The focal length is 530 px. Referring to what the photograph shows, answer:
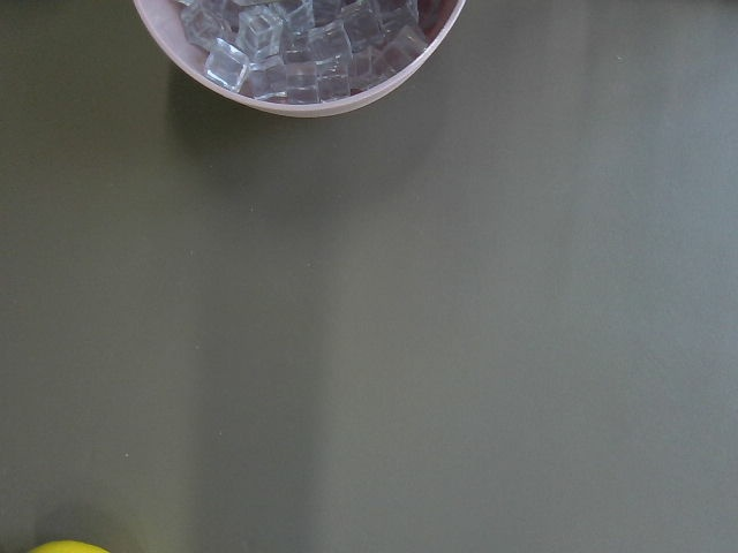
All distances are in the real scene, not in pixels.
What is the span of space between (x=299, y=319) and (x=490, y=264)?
0.471 feet

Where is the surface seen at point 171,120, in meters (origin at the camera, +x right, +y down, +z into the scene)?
(-0.145, -0.113, 0.389)

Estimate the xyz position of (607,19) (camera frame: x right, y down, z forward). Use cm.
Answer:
(17.0, -18.4, 38.1)

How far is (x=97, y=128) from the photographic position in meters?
0.391

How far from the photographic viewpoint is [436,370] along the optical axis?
15.07 inches

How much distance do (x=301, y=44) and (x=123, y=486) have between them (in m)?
0.333

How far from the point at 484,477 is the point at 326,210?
0.731ft

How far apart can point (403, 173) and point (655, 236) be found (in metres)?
0.185

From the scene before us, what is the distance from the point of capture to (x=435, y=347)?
15.08 inches

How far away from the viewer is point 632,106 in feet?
1.248

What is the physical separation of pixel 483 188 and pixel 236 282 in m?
0.191

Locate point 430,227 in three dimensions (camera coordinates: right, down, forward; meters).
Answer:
(0.043, -0.034, 0.384)

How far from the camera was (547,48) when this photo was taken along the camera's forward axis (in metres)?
0.382

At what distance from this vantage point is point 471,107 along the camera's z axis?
1.258 feet

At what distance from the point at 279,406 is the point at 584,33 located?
1.135 feet

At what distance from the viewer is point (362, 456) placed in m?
0.384

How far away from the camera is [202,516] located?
0.386 m

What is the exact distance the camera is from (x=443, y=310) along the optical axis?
383 mm
